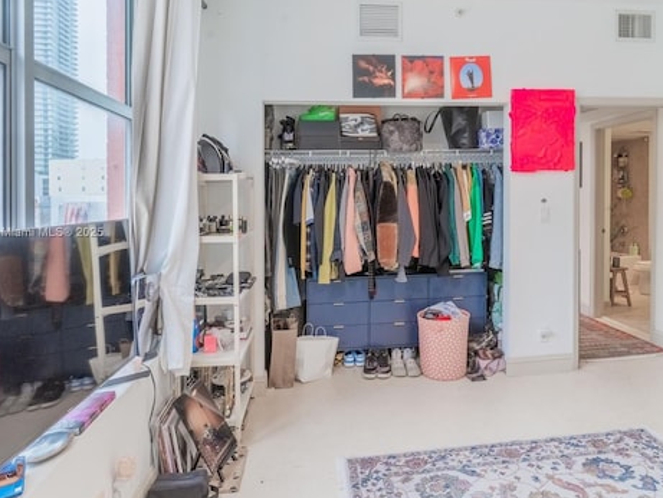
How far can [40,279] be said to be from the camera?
1.30 m

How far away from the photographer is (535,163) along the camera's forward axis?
3.28 metres

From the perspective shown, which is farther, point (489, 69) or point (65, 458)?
point (489, 69)

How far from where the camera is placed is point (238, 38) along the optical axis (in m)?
3.20

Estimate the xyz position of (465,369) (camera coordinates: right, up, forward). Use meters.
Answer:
(0.99, -0.88, 3.44)

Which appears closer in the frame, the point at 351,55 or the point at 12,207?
the point at 12,207

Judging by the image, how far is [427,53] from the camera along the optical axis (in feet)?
10.7

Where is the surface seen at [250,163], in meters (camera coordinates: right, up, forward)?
(-0.52, 0.57, 3.22)

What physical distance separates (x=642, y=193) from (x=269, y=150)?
5854 mm

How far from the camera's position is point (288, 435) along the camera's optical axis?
2.69 m

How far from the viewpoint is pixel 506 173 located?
3.35 m

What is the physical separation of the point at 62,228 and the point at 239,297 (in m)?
1.19

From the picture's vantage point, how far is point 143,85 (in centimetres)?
211

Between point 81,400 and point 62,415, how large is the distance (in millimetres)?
107

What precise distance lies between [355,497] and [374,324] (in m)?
1.79

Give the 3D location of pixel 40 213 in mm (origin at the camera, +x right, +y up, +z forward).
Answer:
(-1071, 134, 1887)

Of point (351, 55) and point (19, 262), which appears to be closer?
point (19, 262)

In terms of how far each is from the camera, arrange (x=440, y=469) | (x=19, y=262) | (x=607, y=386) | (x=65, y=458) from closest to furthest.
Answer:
(x=19, y=262) → (x=65, y=458) → (x=440, y=469) → (x=607, y=386)

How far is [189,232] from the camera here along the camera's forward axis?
225 centimetres

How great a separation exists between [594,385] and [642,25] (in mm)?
2668

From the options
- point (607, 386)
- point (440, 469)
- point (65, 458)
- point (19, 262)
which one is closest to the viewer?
point (19, 262)

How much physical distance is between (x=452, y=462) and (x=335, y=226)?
175cm

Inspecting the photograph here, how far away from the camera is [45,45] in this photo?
1.86m
